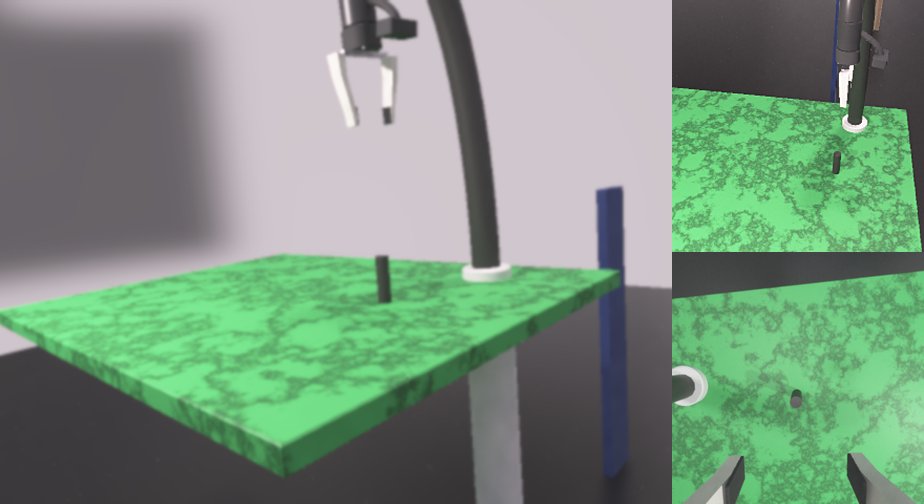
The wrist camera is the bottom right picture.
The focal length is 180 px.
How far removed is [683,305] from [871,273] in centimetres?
132.2

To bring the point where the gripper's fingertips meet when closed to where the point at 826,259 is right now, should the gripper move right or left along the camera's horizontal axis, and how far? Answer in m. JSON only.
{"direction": "right", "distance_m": 0.207}

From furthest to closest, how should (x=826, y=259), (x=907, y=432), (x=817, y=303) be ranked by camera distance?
1. (x=826, y=259)
2. (x=907, y=432)
3. (x=817, y=303)

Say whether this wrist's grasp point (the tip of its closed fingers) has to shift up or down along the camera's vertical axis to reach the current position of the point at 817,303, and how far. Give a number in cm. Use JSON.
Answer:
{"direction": "up", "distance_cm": 22.3}

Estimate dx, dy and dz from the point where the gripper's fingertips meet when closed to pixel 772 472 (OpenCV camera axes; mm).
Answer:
(-60, 170, 309)

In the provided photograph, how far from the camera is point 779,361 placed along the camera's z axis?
398 mm

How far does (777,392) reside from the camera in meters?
0.406

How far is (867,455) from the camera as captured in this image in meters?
0.418

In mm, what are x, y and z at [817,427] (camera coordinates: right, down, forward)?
(46, 117, 413)

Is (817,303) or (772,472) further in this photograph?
(772,472)

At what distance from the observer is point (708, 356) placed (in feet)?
1.310

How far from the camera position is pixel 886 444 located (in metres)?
0.415

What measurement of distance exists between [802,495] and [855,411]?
9.70 inches

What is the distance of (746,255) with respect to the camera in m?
1.269

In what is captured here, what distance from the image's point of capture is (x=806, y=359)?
39.7 centimetres

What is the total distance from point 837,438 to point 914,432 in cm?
18.0

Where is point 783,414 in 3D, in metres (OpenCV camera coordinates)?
(-0.033, 0.086, 0.411)

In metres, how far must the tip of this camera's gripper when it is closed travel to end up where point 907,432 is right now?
0.398

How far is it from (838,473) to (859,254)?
1436 millimetres

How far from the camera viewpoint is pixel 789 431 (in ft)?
1.361

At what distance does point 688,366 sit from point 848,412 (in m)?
0.373

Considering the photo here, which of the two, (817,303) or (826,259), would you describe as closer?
(817,303)

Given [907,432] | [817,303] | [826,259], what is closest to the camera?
[817,303]

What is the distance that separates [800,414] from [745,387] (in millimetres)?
142

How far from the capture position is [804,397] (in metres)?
0.406

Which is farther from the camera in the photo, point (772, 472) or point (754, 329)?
point (772, 472)

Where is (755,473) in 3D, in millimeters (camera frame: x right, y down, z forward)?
(-105, 234, 427)
